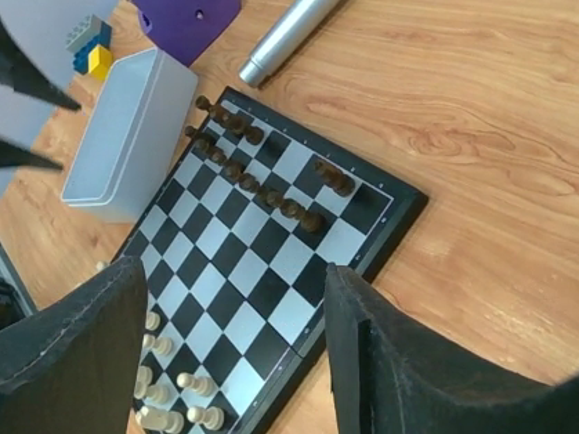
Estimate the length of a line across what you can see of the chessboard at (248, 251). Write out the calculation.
Physical span ≈ 27.8 cm
Edges: (137, 410), (327, 141)
Apparent span = √((327 − 137)² + (410 − 141)²) = 329 px
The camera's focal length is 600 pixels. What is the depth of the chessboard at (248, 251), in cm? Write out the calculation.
Depth = focal length × physical span / apparent span = 600 × 27.8 / 329 = 50.7 cm
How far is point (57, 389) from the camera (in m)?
0.084
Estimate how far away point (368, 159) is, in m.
0.469
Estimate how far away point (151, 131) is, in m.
0.640
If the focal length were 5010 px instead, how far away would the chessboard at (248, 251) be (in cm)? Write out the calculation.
Depth = focal length × physical span / apparent span = 5010 × 27.8 / 329 = 423.3 cm
